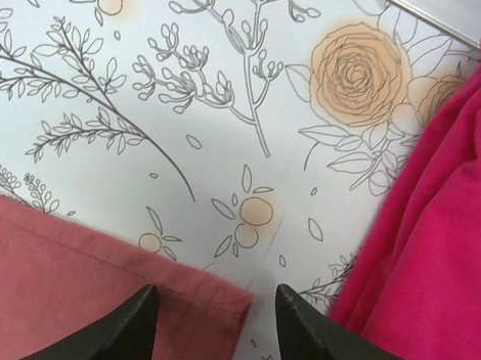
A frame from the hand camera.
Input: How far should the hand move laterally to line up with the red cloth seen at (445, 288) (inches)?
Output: 3.1 to the right
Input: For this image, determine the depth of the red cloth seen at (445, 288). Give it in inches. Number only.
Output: 5.3
